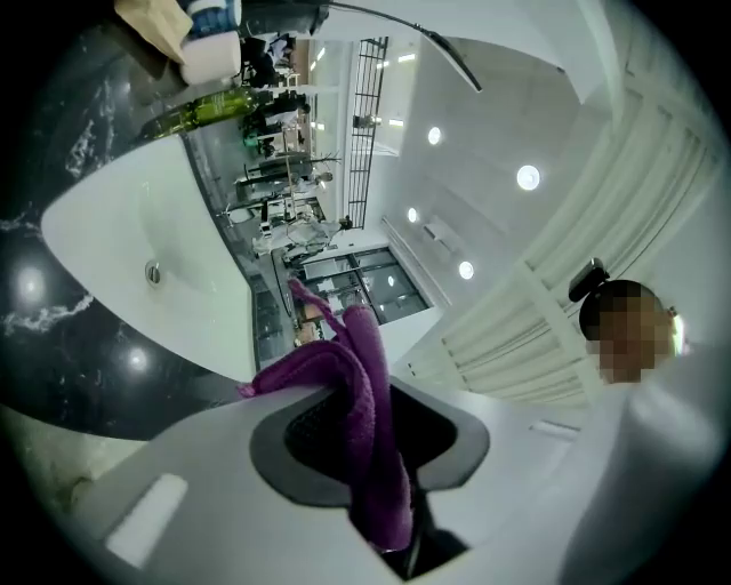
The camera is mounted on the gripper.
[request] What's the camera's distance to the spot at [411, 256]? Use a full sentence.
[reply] The spot at [411, 256] appears at a camera distance of 617 cm.
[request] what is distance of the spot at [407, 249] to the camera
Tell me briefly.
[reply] The spot at [407, 249] sits 624 cm from the camera.
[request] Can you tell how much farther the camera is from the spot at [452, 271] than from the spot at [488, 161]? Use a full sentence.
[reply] How much farther the spot at [452, 271] is than the spot at [488, 161] from the camera: 196 cm.
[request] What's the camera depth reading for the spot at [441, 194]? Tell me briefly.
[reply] The spot at [441, 194] sits 464 cm from the camera.
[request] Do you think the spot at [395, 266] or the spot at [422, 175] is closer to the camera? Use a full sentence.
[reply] Measured from the camera, the closer of the spot at [395, 266] and the spot at [422, 175] is the spot at [422, 175].
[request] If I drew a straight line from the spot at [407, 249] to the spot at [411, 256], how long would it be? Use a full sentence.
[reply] The segment joining the spot at [407, 249] and the spot at [411, 256] has a length of 32 cm.
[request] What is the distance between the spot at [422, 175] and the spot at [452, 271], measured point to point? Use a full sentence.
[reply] Measured in 3D, the distance from the spot at [422, 175] to the spot at [452, 271] is 334 cm.
